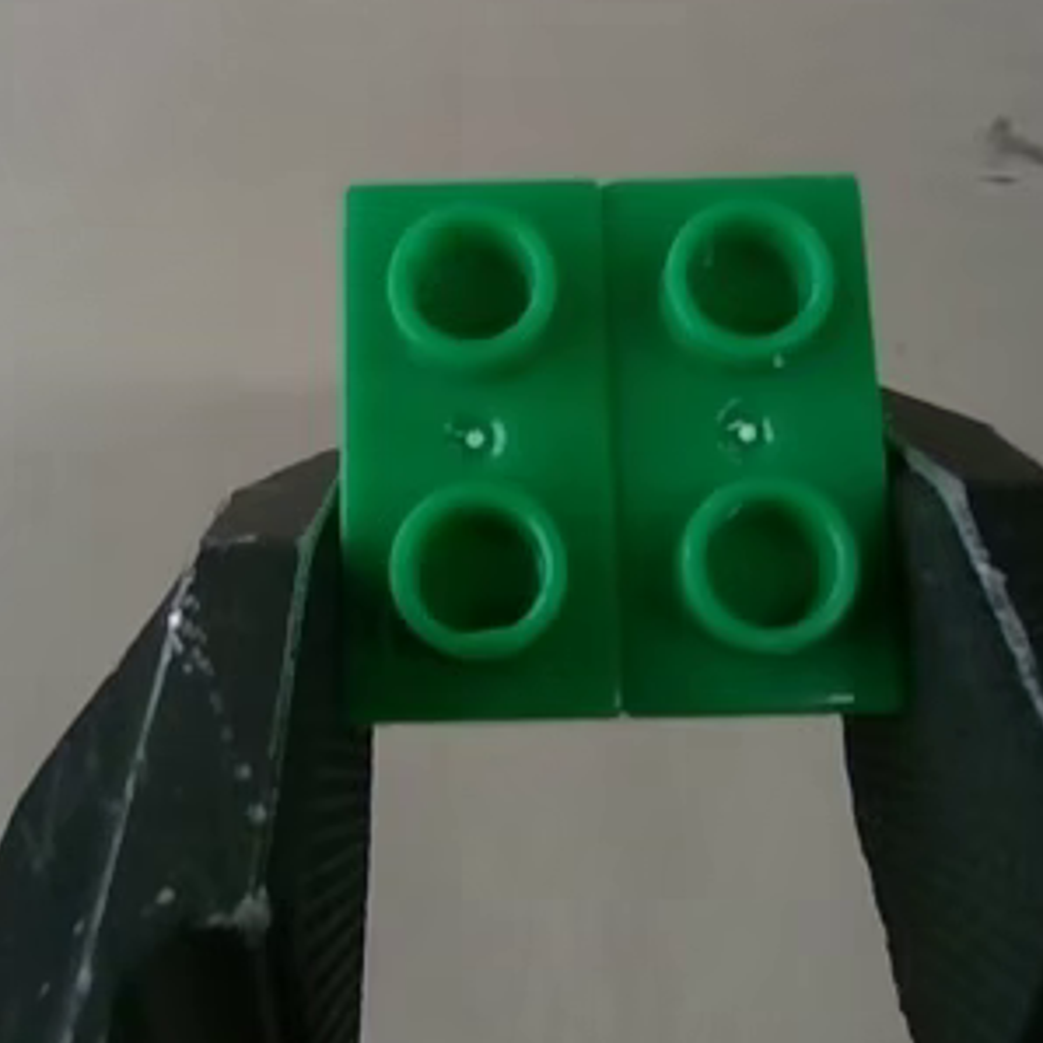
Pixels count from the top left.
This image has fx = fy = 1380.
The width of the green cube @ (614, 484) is 32 mm.
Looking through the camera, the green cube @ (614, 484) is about 82 mm away.
